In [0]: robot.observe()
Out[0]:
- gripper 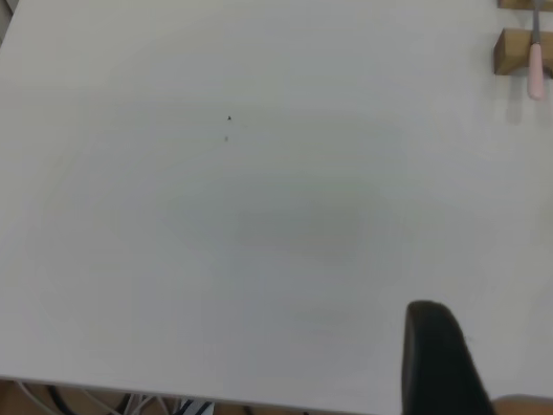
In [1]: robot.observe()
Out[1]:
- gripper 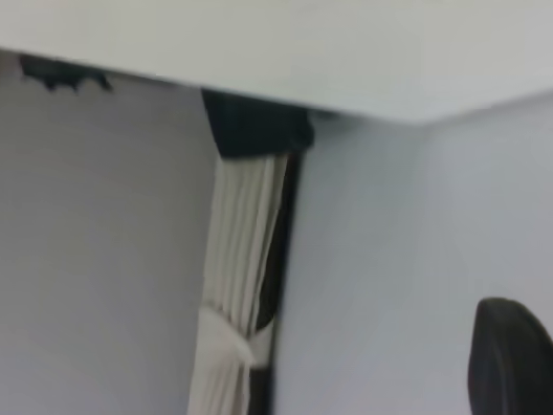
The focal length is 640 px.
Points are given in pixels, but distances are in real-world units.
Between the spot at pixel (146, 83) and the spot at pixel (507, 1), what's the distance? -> 50 inches
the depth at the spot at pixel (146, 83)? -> 59 inches
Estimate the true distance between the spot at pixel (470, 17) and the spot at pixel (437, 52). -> 3 inches
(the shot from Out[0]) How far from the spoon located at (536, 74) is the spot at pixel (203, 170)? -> 11 inches
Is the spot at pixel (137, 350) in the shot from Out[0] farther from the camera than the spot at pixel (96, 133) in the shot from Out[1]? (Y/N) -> N
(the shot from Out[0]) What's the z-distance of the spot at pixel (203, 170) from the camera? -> 22 inches
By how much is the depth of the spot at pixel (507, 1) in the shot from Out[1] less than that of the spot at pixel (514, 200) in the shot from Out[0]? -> 8 inches
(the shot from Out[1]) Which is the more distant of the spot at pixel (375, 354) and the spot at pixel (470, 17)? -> the spot at pixel (375, 354)
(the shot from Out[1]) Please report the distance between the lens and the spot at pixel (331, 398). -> 38 inches
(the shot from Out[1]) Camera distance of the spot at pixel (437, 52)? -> 17 inches
